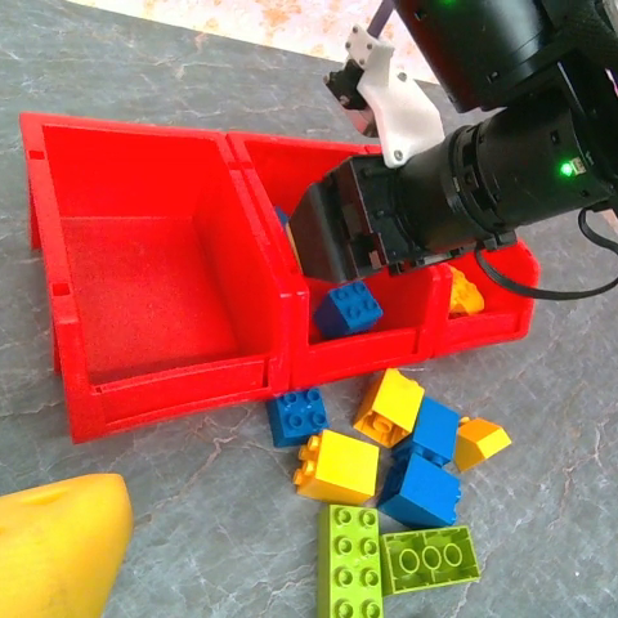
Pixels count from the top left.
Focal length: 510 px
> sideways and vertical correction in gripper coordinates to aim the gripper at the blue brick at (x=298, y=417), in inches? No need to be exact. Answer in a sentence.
To center the blue brick at (x=298, y=417) on the tool axis, the gripper moves 2 in to the left and 5 in down.
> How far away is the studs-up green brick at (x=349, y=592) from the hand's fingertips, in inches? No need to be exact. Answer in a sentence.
From the fingertips, the distance to the studs-up green brick at (x=349, y=592) comes to 8 in.
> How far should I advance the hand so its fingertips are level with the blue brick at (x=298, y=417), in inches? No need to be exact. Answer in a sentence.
Projected onto the approach axis, the distance from the fingertips to the blue brick at (x=298, y=417) comes to 7 in.
